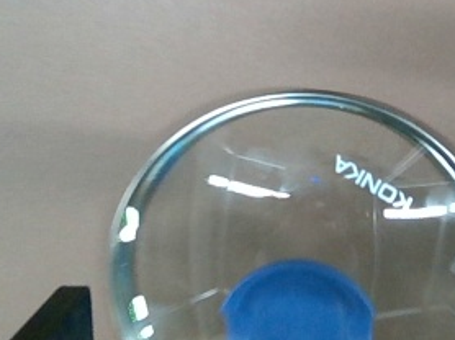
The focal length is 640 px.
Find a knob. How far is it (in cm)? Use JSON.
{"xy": [293, 335], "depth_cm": 23.0}
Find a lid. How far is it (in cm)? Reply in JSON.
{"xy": [331, 180], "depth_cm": 27.5}
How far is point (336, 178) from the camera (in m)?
0.27
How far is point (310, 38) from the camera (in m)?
0.27
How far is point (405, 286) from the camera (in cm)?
28.1
